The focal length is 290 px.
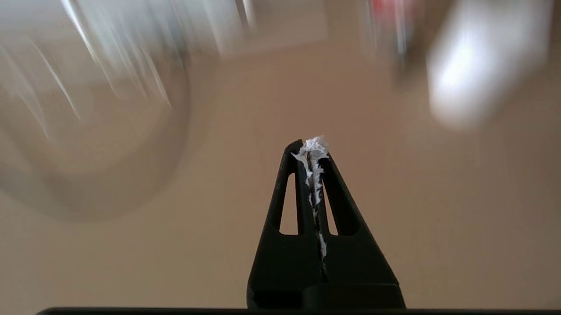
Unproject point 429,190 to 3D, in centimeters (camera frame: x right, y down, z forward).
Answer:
(17.2, 3.4, 32.9)

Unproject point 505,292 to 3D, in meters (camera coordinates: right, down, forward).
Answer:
(0.214, 0.124, 0.271)

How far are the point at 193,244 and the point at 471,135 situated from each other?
1.115 feet

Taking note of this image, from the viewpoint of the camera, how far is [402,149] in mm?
334

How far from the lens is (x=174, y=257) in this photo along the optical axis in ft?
1.022

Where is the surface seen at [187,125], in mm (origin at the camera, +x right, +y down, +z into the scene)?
(-116, -46, 358)

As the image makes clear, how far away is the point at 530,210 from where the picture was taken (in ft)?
1.020

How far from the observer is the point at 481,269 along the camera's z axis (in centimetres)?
28.4

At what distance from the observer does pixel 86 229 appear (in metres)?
0.333

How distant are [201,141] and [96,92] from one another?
0.156 metres

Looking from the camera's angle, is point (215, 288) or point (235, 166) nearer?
point (215, 288)

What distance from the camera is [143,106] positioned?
14.39 inches

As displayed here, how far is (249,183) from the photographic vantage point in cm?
35.0

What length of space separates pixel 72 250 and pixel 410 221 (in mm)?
378

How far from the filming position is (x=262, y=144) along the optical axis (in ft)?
1.141

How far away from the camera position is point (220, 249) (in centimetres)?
31.3

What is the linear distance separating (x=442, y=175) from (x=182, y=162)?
1.030ft

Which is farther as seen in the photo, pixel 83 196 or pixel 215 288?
pixel 83 196

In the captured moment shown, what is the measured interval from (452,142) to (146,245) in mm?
369

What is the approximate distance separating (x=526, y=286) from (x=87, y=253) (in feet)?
1.482
